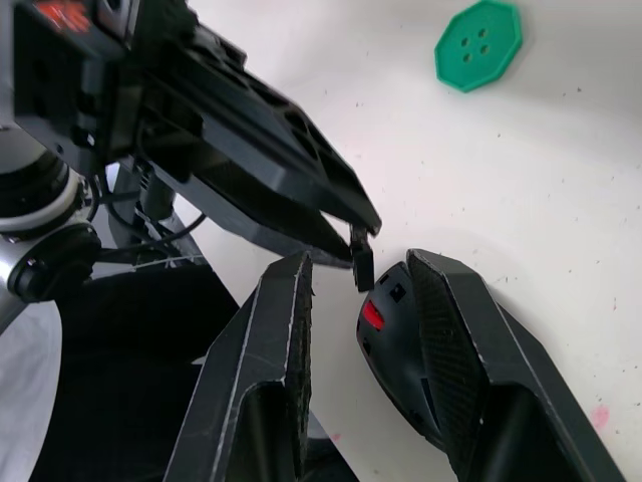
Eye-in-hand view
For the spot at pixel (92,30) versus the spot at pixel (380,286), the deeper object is the spot at pixel (380,286).
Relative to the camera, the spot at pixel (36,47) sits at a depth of 9.9 centimetres.
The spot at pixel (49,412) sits 39.2 centimetres from the camera.
